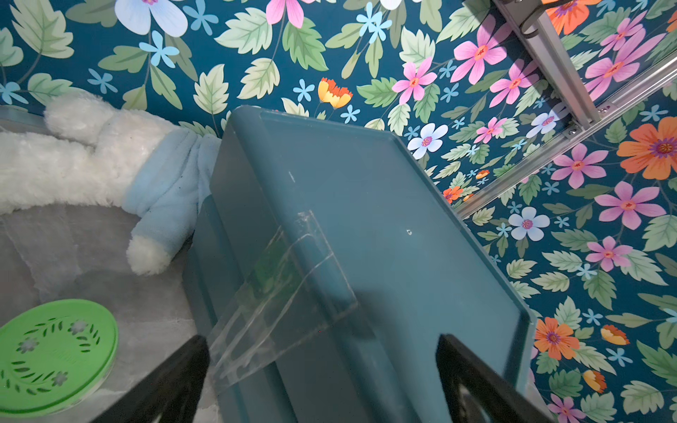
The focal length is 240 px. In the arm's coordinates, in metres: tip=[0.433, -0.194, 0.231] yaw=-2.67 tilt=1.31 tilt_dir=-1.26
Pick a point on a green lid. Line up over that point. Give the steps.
Green lid: pixel (60, 341)
Where the gripper would land: (327, 346)
Error right in the picture ~ -0.125 m
Error up in the picture ~ 0.028 m
Picture right, in the arm's axes = (cos(yaw), sin(yaw)) = (cos(-2.67), sin(-2.67)) = (-0.891, -0.454)
Picture up, in the arm's axes = (-sin(yaw), cos(yaw)) = (0.454, -0.891)
Move = error right * picture right + error up * picture up = -0.125 * (-0.891, -0.454) + 0.028 * (0.454, -0.891) = (0.124, 0.032) m
New position = tip + move = (0.433, -0.194) + (0.124, 0.032) = (0.557, -0.162) m
Distance to move = sqrt(0.124**2 + 0.032**2) = 0.128 m
Lined up to begin with (within 0.02 m)? 0.128 >= 0.02, so no
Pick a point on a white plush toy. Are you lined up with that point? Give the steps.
White plush toy: pixel (132, 162)
Where the gripper would land: (327, 346)
Error right in the picture ~ -0.152 m
Error up in the picture ~ 0.172 m
Picture right, in the arm's axes = (cos(yaw), sin(yaw)) = (cos(-2.67), sin(-2.67)) = (-0.891, -0.454)
Picture up, in the arm's axes = (-sin(yaw), cos(yaw)) = (0.454, -0.891)
Move = error right * picture right + error up * picture up = -0.152 * (-0.891, -0.454) + 0.172 * (0.454, -0.891) = (0.214, -0.084) m
New position = tip + move = (0.433, -0.194) + (0.214, -0.084) = (0.647, -0.278) m
Distance to move = sqrt(0.214**2 + (-0.084)**2) = 0.230 m
Lined up (within 0.02 m)? 0.230 >= 0.02, so no
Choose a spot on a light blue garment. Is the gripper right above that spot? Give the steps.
Light blue garment: pixel (168, 191)
Where the gripper would land: (327, 346)
Error right in the picture ~ -0.113 m
Error up in the picture ~ 0.157 m
Picture right, in the arm's axes = (cos(yaw), sin(yaw)) = (cos(-2.67), sin(-2.67)) = (-0.891, -0.454)
Picture up, in the arm's axes = (-sin(yaw), cos(yaw)) = (0.454, -0.891)
Move = error right * picture right + error up * picture up = -0.113 * (-0.891, -0.454) + 0.157 * (0.454, -0.891) = (0.172, -0.089) m
New position = tip + move = (0.433, -0.194) + (0.172, -0.089) = (0.605, -0.283) m
Distance to move = sqrt(0.172**2 + (-0.089)**2) = 0.194 m
Lined up (within 0.02 m)? 0.194 >= 0.02, so no
